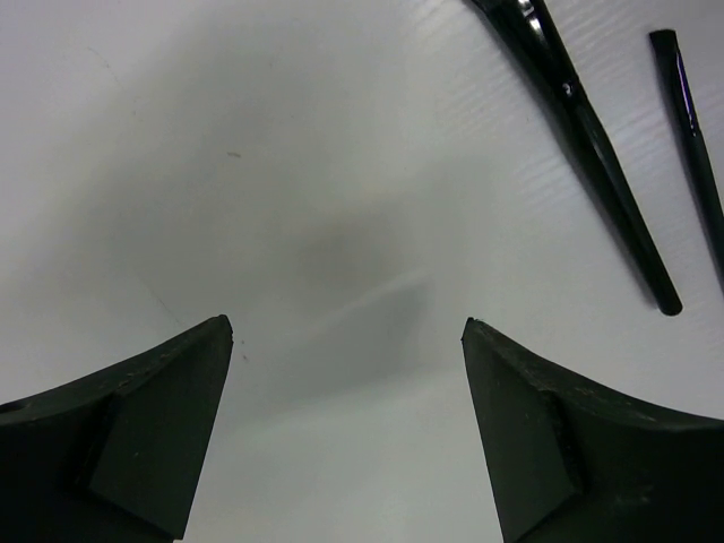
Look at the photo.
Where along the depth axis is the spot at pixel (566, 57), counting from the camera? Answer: approx. 137 mm
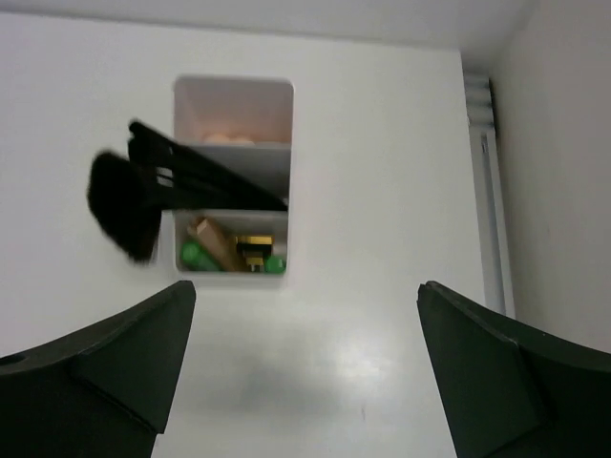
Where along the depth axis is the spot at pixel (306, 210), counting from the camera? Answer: approx. 403 mm
